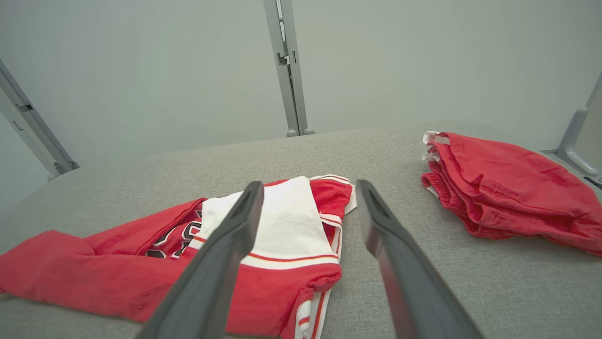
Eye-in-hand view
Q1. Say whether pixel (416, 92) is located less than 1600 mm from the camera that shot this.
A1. yes

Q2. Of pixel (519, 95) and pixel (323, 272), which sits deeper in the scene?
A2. pixel (519, 95)

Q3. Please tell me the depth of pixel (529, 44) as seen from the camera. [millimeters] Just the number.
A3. 687

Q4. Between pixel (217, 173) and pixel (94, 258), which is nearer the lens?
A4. pixel (94, 258)

